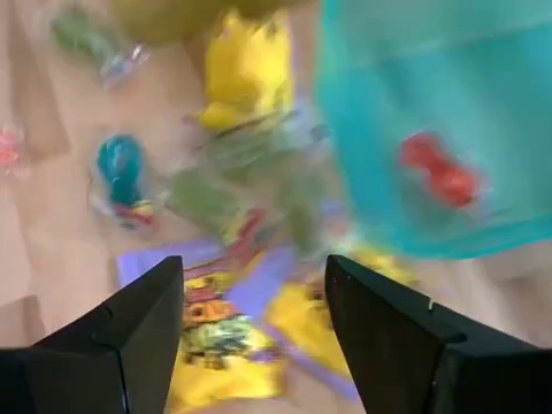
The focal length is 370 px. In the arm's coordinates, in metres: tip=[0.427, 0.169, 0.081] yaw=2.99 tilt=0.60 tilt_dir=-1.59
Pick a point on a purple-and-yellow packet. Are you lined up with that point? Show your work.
Purple-and-yellow packet: pixel (223, 304)
Going straight down, the gripper lands at: (259, 281)
Gap right in the picture ≈ -0.018 m
Gap up in the picture ≈ -0.011 m
Picture right, in the arm's axes = (cos(yaw), sin(yaw)) = (cos(2.99), sin(2.99)) = (-0.989, 0.151)
Picture up, in the arm's axes = (-sin(yaw), cos(yaw)) = (-0.151, -0.989)
Move = gap right · picture right + gap up · picture up = -0.018 · (-0.989, 0.151) + (-0.011) · (-0.151, -0.989) = (0.019, 0.008) m
Goal = tip + move = (0.427, 0.169) + (0.019, 0.008) = (0.446, 0.177) m
Distance to move = √(0.019² + 0.008²) = 0.021 m
Lined up (within 0.02 m)? 0.021 ≥ 0.02, so no
